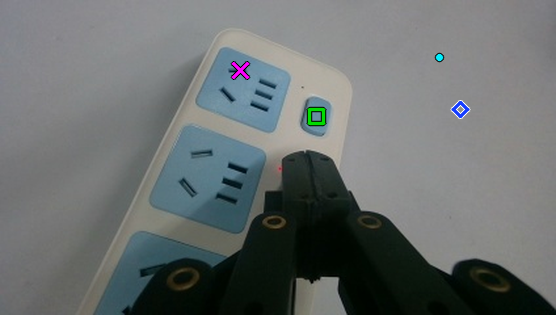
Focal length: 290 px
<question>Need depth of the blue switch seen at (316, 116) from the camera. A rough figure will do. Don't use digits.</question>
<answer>five inches</answer>
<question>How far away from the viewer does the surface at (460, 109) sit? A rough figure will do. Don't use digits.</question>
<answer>eight inches</answer>
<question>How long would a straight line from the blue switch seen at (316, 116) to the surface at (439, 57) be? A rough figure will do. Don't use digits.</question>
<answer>six inches</answer>
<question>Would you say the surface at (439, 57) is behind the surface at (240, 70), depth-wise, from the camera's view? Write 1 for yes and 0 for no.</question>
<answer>1</answer>
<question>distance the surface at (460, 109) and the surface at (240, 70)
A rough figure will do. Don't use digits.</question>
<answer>six inches</answer>
